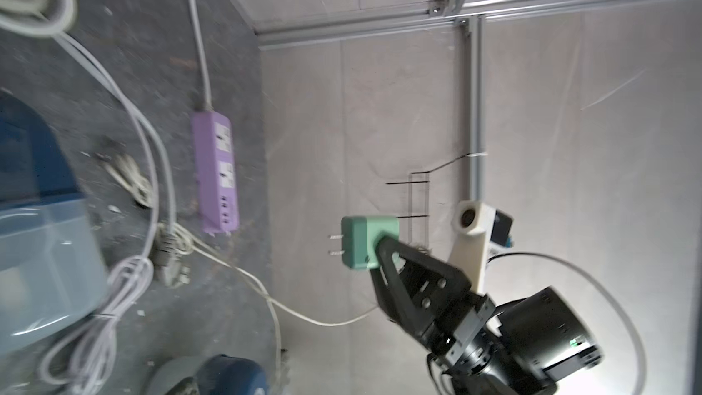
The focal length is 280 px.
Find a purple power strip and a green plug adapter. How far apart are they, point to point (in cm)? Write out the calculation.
Purple power strip: pixel (213, 141), depth ≈ 38.4 cm
Green plug adapter: pixel (363, 228), depth ≈ 22.3 cm
Difference across the image ≈ 22.4 cm
Depth difference = 38.4 - 22.3 = 16.1 cm
Distance = √(difference across the image² + depth difference²) = √(22.4² + 16.1²) = 27.6 cm
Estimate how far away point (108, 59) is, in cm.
26.1
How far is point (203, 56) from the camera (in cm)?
40.2
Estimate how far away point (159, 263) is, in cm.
29.9
